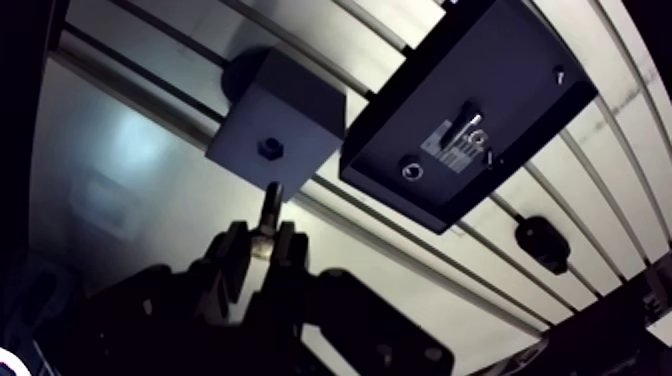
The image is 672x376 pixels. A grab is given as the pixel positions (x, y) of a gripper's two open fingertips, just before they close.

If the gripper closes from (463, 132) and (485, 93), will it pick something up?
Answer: No

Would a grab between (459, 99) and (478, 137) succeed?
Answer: Yes

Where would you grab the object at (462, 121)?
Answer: [[438, 118], [486, 127]]

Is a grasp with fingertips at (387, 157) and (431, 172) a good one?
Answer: Yes

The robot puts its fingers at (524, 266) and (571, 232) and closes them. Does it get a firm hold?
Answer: Yes

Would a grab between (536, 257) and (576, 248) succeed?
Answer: No

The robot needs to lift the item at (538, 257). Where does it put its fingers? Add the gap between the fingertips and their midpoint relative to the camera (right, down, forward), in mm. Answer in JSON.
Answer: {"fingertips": [[522, 267], [572, 228]], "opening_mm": 82, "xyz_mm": [260, 61, 408]}

